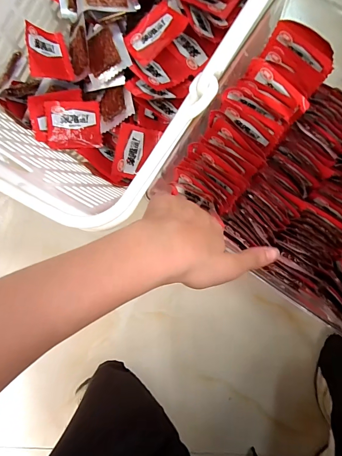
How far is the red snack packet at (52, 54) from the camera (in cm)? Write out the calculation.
Edge pixels: (35, 25), (35, 78)
Physical span ≈ 6.5 cm
Span in the image = 78 - 25 = 53 px
Focal length ≈ 320 px
Distance from the camera = focal length * physical span / span in the image = 320 * 6.5 / 53 = 39.2 cm
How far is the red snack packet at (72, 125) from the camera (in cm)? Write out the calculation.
Edge pixels: (46, 125), (100, 125)
Physical span ≈ 7.2 cm
Span in the image = 100 - 46 = 54 px
Distance from the camera = focal length * physical span / span in the image = 320 * 7.2 / 54 = 42.7 cm
